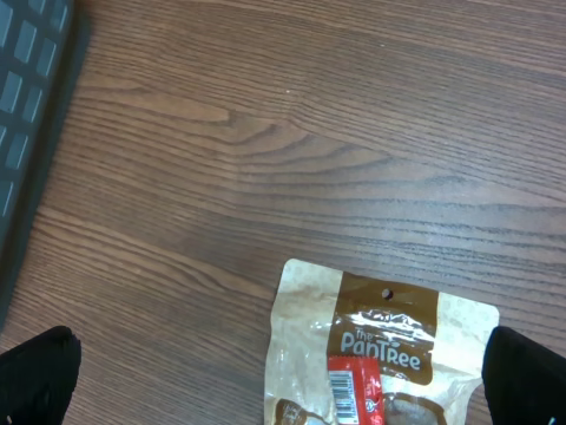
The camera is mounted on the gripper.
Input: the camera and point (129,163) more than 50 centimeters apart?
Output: no
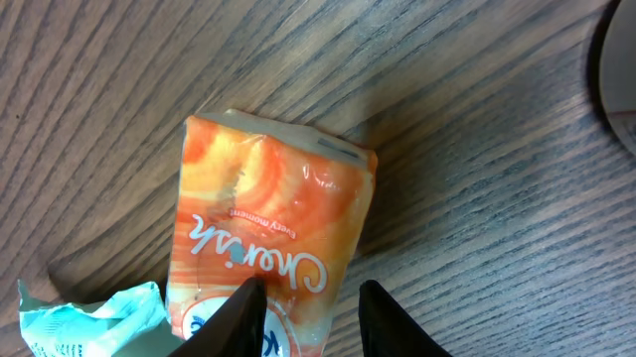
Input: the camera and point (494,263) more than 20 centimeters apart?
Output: no
